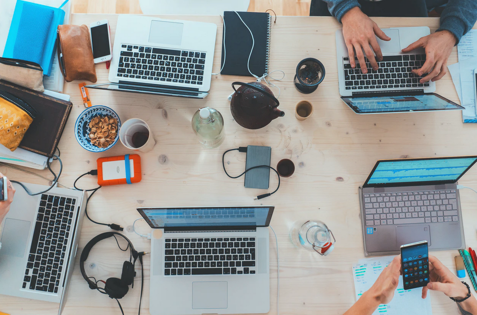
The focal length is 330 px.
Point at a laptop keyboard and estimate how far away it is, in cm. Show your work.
Location: (49, 243)
Edge pixels: (39, 290), (59, 196)
Apparent size = √((59 - 39)² + (290 - 196)²) = 96 px
Actual size ≈ 26.7 cm
Depth = focal length × actual size / apparent size = 330 × 26.7 / 96 = 91.8 cm
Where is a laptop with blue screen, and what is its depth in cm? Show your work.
Location: (399, 102)
Edge pixels: (343, 101), (463, 107)
Apparent size = √((463 - 343)² + (107 - 101)²) = 120 px
Actual size ≈ 35.2 cm
Depth = focal length × actual size / apparent size = 330 × 35.2 / 120 = 96.8 cm
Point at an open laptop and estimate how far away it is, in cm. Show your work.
Location: (162, 56)
Edge pixels: (113, 57), (213, 56)
Apparent size = √((213 - 113)² + (57 - 56)²) = 100 px
Actual size ≈ 30.5 cm
Depth = focal length × actual size / apparent size = 330 × 30.5 / 100 = 100.7 cm
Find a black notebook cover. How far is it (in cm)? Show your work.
Location: (244, 43)
Edge pixels: (242, 75), (248, 12)
Apparent size = √((248 - 242)² + (75 - 12)²) = 63 px
Actual size ≈ 19.9 cm
Depth = focal length × actual size / apparent size = 330 × 19.9 / 63 = 104.2 cm
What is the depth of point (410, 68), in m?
1.012
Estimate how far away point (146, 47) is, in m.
1.002
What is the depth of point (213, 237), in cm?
95.1
